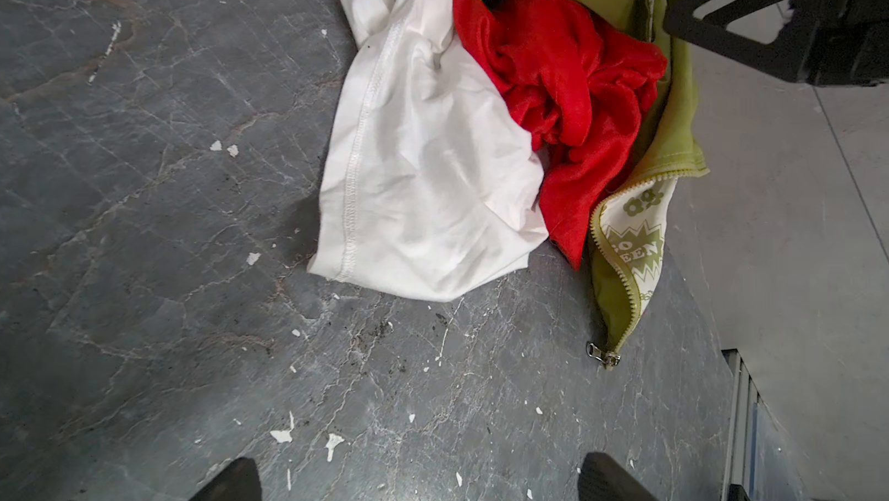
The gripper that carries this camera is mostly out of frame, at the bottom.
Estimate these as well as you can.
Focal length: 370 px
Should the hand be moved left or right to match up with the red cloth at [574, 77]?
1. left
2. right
2
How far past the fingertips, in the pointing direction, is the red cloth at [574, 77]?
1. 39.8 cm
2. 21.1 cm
2
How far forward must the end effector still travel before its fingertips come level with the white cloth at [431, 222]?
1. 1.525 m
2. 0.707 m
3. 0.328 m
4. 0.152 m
4
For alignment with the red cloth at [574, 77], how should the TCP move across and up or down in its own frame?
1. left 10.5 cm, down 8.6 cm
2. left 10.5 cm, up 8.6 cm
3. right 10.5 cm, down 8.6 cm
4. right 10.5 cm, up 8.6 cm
4
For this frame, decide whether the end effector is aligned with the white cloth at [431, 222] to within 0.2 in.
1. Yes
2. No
2
